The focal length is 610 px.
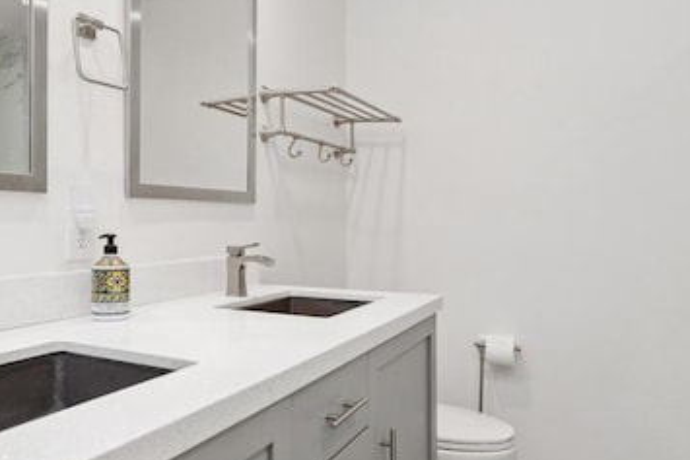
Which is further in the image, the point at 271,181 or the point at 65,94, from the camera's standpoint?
the point at 271,181

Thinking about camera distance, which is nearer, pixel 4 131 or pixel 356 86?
pixel 4 131

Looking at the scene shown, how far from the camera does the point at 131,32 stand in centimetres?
143

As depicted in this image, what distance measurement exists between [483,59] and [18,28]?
188 cm

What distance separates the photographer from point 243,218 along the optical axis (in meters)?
1.98

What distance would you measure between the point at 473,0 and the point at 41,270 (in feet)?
6.76

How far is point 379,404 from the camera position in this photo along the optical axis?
1362mm

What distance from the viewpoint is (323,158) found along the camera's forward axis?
2.57m

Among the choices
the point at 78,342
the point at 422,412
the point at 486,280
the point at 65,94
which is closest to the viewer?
the point at 78,342

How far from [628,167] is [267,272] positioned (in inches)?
53.4

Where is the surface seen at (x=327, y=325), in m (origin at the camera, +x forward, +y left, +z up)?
(1.25, 0.04, -0.19)

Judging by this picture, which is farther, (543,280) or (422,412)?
(543,280)

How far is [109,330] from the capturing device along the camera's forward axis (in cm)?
113

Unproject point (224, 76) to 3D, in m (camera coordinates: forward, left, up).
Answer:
(1.88, 0.38, 0.49)

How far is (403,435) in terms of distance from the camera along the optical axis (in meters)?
1.52

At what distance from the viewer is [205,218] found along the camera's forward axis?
1772 millimetres

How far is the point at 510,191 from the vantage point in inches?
99.0

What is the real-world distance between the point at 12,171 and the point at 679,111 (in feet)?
7.10

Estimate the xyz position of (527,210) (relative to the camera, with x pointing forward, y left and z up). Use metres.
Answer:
(2.49, -0.69, 0.08)

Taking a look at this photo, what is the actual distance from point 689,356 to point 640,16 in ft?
3.95

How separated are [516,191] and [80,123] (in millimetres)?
1739

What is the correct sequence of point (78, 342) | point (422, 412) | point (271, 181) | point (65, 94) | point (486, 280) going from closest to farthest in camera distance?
point (78, 342) < point (65, 94) < point (422, 412) < point (271, 181) < point (486, 280)

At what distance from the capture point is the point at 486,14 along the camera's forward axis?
254 cm
